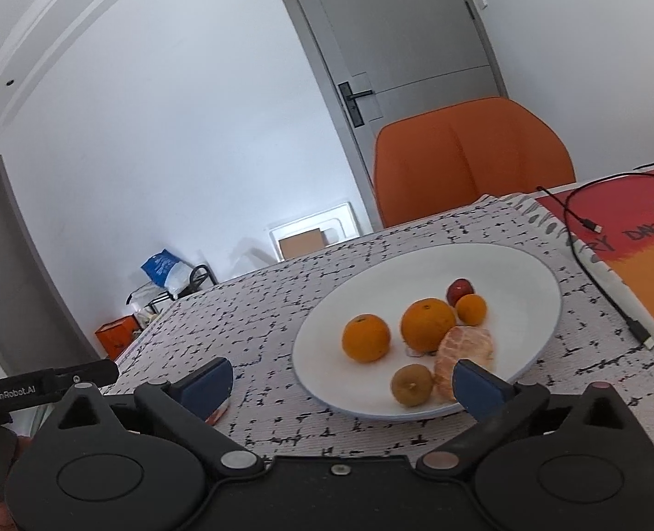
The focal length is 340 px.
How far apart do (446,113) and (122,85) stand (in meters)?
1.900

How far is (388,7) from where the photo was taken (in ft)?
4.257

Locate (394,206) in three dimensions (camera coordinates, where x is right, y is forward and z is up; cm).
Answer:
(13.8, 69.0, 12.2)

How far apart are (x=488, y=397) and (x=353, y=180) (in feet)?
5.479

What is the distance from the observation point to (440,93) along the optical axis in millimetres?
1444

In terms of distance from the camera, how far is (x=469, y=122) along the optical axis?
71.3 cm

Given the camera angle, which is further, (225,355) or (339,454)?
(225,355)

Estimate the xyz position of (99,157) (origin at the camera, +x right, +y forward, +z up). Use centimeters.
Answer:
(-148.5, 180.3, 71.2)

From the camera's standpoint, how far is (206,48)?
1.483 metres

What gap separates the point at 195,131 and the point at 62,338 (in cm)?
191.4

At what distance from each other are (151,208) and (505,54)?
82.83 inches

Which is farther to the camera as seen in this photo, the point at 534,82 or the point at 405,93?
the point at 405,93

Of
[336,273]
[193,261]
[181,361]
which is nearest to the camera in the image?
[181,361]

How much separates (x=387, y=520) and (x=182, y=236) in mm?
2140

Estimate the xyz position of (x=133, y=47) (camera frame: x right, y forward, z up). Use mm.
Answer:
(-1156, 1495, 1300)

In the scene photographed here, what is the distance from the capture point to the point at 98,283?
2.203m

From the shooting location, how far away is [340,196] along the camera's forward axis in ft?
5.699

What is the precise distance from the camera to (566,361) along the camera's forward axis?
0.180 metres

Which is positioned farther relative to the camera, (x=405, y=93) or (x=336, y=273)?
(x=405, y=93)

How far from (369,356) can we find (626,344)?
0.191m

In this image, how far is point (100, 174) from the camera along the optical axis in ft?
6.063

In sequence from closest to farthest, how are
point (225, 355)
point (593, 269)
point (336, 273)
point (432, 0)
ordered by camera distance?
point (593, 269)
point (225, 355)
point (336, 273)
point (432, 0)

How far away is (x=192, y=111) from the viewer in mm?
1645
